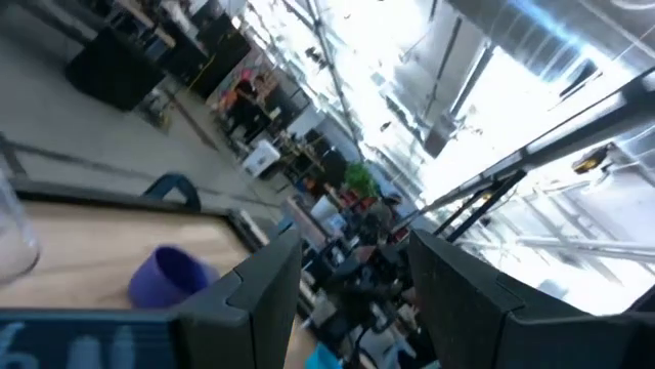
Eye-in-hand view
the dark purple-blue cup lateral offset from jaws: Left 0.199 m.
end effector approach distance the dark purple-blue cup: 0.205 m.
